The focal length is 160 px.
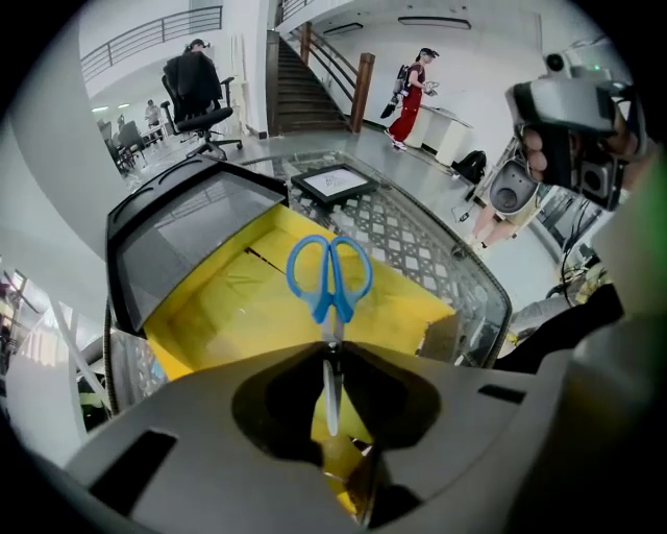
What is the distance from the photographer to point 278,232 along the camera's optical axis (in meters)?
0.210

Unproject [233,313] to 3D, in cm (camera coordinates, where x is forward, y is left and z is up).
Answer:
(14.7, 10.6, -5.0)

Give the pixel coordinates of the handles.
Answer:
(328,276)

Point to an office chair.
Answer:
(197, 99)

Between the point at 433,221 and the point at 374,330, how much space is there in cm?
26.4

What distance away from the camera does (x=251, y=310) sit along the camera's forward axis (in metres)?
0.153

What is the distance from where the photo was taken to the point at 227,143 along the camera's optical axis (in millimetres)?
1197

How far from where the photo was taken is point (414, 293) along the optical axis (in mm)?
151

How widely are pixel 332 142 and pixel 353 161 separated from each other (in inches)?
68.35

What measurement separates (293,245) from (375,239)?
132mm

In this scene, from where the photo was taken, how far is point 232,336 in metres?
0.135

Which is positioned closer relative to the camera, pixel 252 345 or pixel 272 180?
pixel 252 345

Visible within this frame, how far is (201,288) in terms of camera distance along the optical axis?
15.2 cm

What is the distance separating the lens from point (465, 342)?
0.169 meters

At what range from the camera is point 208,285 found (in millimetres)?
156

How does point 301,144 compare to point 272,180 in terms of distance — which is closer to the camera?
point 272,180

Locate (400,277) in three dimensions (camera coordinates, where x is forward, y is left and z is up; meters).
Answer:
(0.149, -0.066, -0.012)

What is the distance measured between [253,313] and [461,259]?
342 millimetres

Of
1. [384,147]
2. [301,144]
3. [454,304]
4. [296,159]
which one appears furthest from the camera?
[384,147]
